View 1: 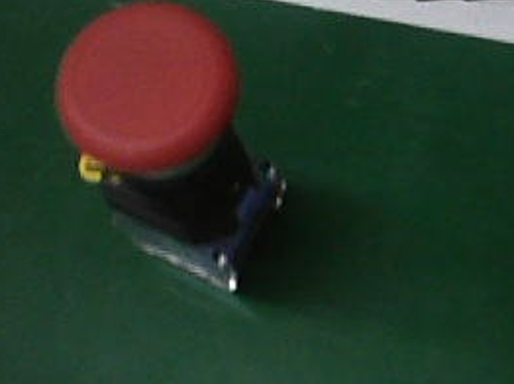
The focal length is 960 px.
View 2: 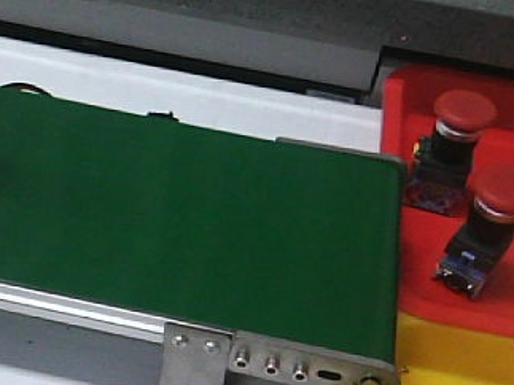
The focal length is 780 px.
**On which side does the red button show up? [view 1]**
left

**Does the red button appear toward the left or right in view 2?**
right

